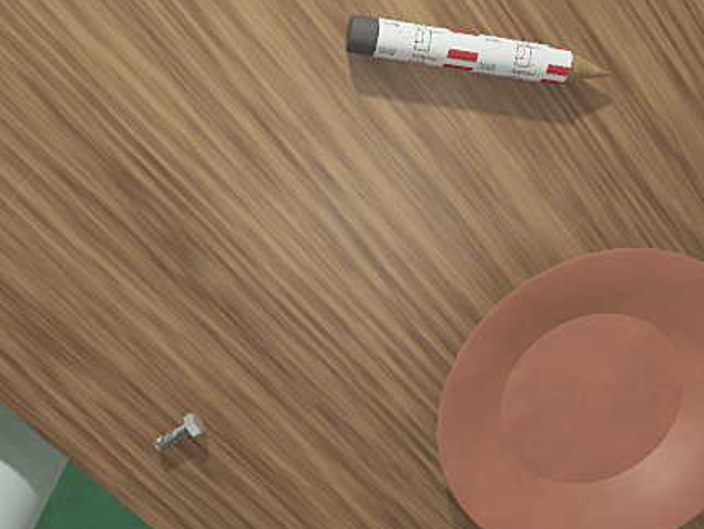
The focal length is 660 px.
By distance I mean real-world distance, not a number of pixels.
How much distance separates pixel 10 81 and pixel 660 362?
1.295 feet

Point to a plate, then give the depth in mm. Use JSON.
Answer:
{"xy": [604, 403], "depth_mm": 408}

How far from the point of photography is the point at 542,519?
41.4 cm

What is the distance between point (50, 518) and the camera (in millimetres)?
1232

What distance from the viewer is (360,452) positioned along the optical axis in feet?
1.311

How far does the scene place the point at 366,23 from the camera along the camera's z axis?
1.053ft

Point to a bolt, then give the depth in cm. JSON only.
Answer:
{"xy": [181, 432], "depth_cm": 37.1}

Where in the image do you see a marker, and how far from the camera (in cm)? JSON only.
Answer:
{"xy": [466, 51], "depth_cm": 32.9}

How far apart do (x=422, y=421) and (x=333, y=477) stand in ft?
0.215

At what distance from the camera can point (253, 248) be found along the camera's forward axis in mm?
358

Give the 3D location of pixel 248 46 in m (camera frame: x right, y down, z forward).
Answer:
(-0.052, -0.108, 0.331)

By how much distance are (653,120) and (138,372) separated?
317 millimetres

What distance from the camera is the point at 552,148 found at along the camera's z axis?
366 millimetres

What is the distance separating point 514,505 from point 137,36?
34.5 centimetres

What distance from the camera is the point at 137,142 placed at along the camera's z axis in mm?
335

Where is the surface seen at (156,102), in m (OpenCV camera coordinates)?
(-0.099, -0.082, 0.332)

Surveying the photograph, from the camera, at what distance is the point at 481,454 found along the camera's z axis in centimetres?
39.8
